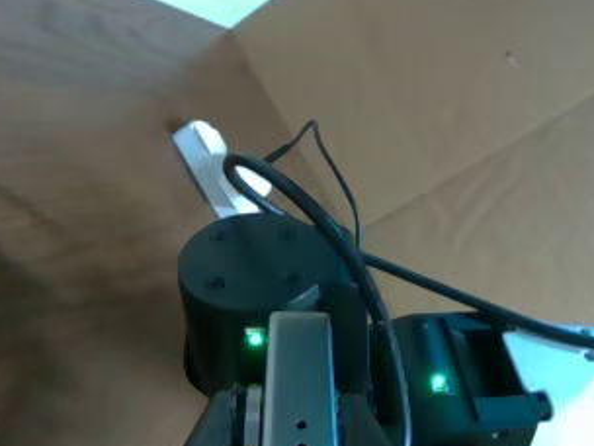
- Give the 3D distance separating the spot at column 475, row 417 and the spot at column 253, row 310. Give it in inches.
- 4.1 inches
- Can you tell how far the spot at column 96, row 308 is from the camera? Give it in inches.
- 16.9 inches
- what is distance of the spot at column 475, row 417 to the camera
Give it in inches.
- 9.9 inches
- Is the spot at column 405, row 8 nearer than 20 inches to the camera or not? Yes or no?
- no
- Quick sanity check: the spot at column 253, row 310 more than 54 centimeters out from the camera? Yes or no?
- no
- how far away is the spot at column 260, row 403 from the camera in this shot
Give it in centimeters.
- 9.2 centimeters
